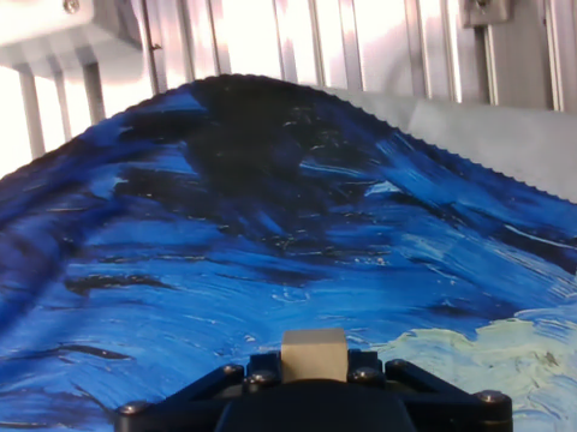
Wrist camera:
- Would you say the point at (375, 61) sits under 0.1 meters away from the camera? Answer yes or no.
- no
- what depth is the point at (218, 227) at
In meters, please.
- 0.344 meters
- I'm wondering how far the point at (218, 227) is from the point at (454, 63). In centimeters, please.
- 17.9 centimeters
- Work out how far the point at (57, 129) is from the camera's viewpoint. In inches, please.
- 13.6 inches
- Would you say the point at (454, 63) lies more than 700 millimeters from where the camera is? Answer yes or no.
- no
